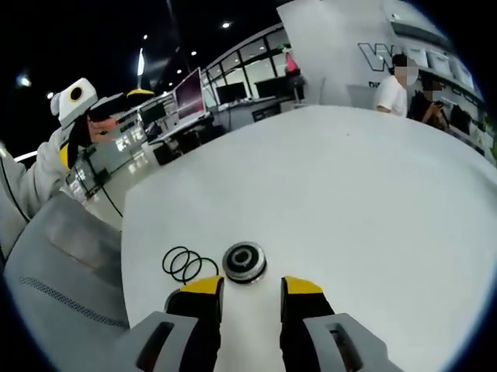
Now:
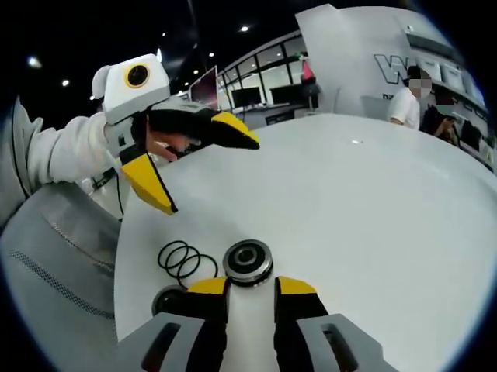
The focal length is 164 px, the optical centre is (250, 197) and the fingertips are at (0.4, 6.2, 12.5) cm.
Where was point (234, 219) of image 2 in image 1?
[228, 221]
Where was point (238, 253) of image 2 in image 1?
[235, 254]
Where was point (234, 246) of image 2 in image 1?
[231, 249]
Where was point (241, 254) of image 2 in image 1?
[237, 255]
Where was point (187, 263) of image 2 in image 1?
[190, 266]
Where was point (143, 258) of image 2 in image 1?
[148, 265]
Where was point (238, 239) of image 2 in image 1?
[234, 241]
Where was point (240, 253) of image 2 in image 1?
[236, 255]
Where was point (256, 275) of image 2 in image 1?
[252, 273]
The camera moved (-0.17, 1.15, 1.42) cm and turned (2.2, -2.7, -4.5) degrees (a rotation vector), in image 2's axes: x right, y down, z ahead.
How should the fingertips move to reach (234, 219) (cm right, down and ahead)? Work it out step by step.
Same point in image 1: (228, 221)
Lens distortion: small
Corrected for the turn = (228, 221) rotated by (-2.2, 2.7, 4.5) degrees = (234, 226)
Parallax in y = 226 - 219 = 7 px, too small to triangulate
Estimated depth ≈ 20.3 cm
Right of the camera = (x - centre x) × depth / focal length = (234 - 250) × 20.3 / 164 = -2.0 cm
Down from the camera = (y - centre y) × depth / focal length = (219 - 197) × 20.3 / 164 = 2.7 cm
From the fingertips = (right, down, depth) - fingertips = (-2.0, 2.7, 20.3) - (0.4, 6.2, 12.5) = (-2.4, -3.5, 7.8) cm
Between the fingers? no
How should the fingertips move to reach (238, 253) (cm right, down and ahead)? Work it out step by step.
Same point in image 1: (235, 254)
Lens distortion: small
Corrected for the turn = (235, 254) rotated by (-2.2, 2.7, 4.5) degrees = (238, 260)
Parallax in y = 260 - 253 = 7 px, too small to triangulate
Estimated depth ≈ 13.2 cm
Right of the camera ≈ -1.0 cm
Down from the camera ≈ 4.7 cm
From the fingertips = (right, down, depth) - fingertips = (-1.0, 4.7, 13.2) - (0.4, 6.2, 12.5) = (-1.4, -1.5, 0.7) cm
Between the fingers? maybe
